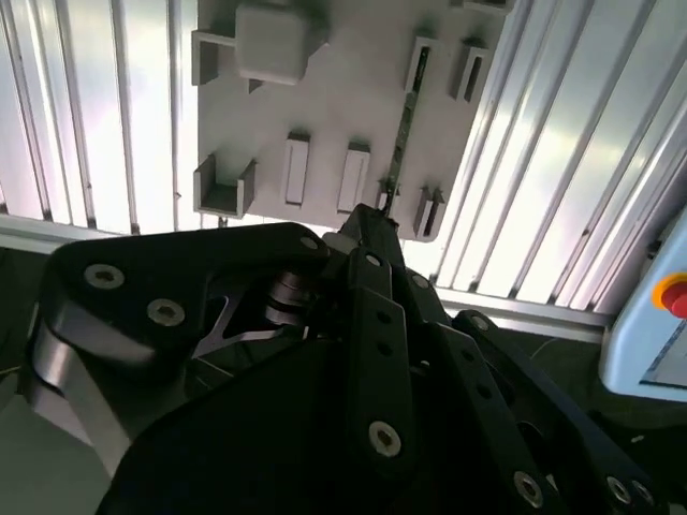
From the viewpoint of this photo, the point at <263, 137> is 329 mm away.
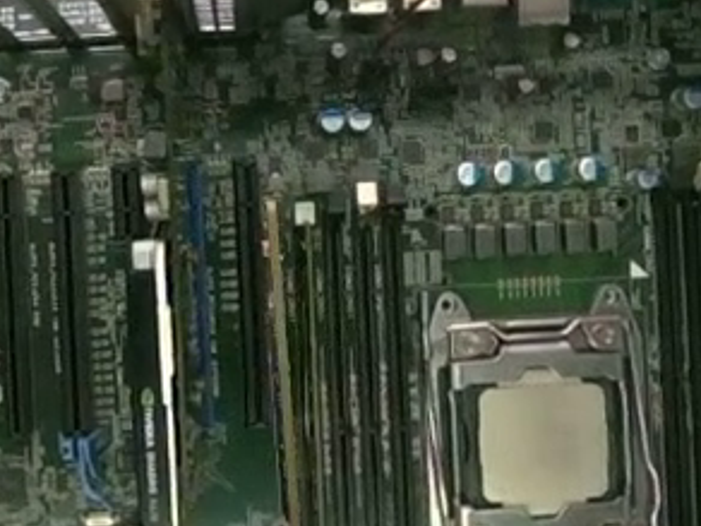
From the viewpoint of this photo, the point at <92, 99> is 318 mm away.
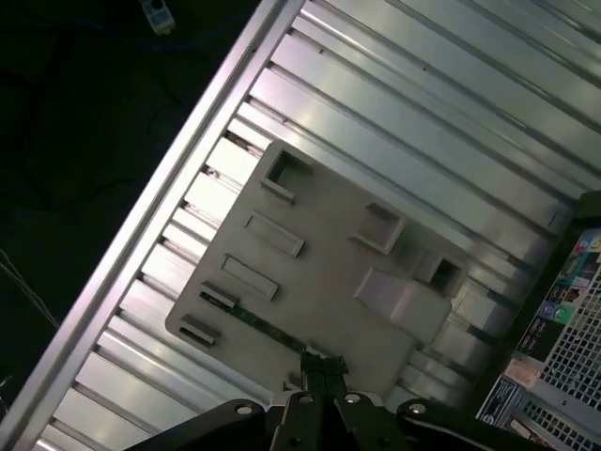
From the viewpoint of this photo, the point at <72, 338> is 351 mm away.
